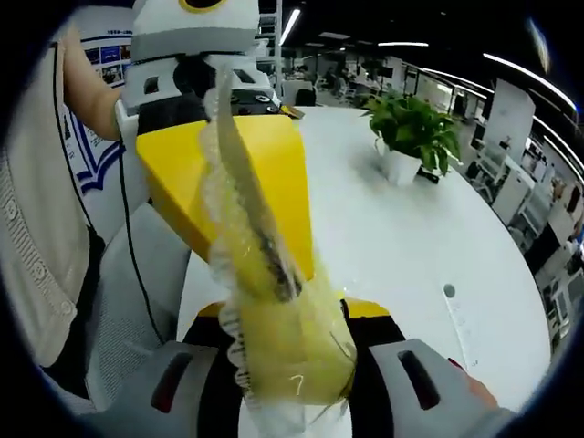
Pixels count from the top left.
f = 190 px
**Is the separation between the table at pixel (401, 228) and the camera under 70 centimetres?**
Yep

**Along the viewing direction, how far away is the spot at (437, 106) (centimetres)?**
356.1

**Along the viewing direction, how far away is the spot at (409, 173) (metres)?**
0.578

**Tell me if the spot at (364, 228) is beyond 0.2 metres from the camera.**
Yep

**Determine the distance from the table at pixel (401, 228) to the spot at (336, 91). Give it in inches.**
221.3

